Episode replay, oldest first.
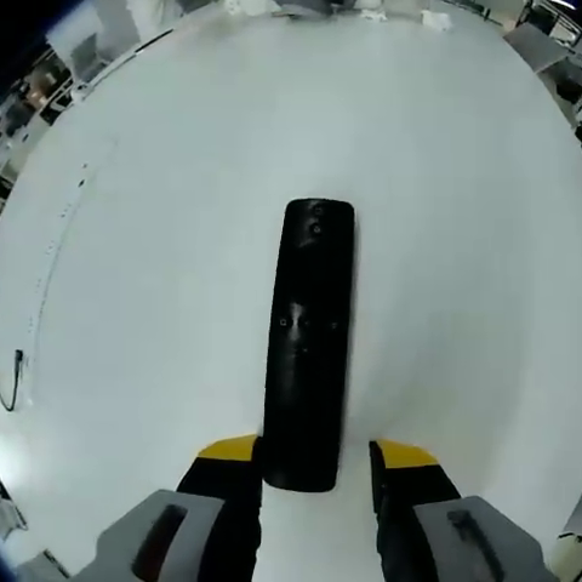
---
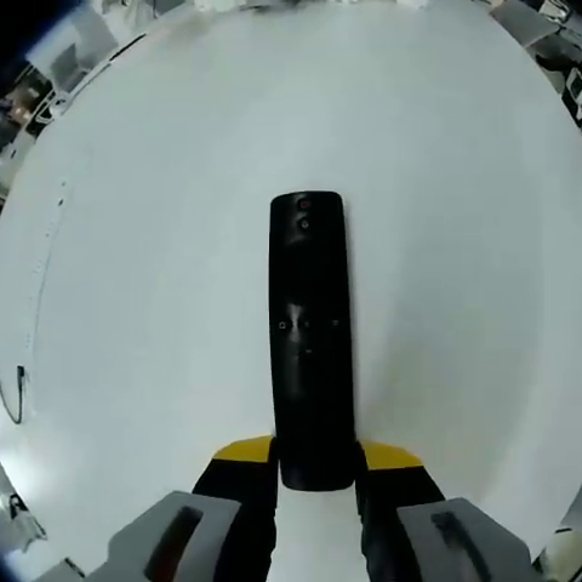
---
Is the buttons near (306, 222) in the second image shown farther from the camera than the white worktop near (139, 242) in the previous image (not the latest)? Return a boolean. false
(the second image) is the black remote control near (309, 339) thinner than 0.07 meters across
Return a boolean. true
